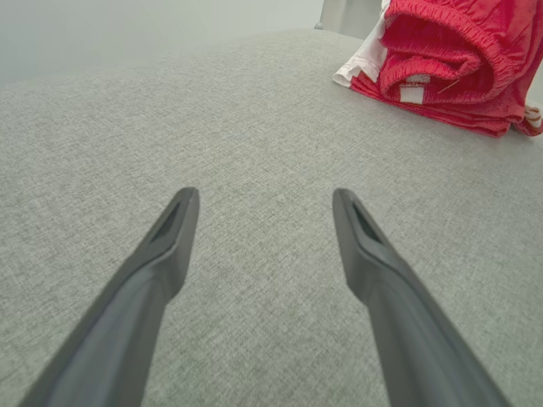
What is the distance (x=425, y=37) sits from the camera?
0.943ft

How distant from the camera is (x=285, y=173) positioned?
0.675ft

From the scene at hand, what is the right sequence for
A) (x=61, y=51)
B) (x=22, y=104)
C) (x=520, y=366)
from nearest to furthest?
1. (x=520, y=366)
2. (x=22, y=104)
3. (x=61, y=51)

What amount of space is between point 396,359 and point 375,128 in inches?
9.12

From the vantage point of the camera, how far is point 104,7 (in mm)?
547

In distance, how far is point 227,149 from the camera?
0.215m

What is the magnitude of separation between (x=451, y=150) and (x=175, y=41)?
24.93 inches

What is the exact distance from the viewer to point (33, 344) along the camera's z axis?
4.43 inches

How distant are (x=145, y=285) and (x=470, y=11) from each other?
306 millimetres

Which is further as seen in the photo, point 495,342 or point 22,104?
point 22,104

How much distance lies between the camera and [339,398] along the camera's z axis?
123mm

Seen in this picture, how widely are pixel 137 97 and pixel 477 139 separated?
0.291 metres

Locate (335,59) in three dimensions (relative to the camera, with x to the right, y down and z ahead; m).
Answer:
(0.079, -0.176, 0.402)

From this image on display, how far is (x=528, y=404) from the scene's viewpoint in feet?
0.461

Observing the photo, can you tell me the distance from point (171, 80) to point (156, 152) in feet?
0.391

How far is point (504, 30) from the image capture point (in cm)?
24.6

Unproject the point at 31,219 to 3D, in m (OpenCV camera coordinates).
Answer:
(-0.112, 0.008, 0.149)

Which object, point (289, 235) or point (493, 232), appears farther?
point (493, 232)

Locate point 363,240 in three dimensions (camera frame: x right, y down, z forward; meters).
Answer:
(0.024, 0.010, 0.090)

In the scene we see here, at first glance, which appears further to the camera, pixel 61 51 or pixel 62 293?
pixel 61 51

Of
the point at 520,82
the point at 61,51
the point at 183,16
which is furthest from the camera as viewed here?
the point at 183,16

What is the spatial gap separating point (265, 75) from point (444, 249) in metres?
0.229

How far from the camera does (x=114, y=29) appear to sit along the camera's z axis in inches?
22.89
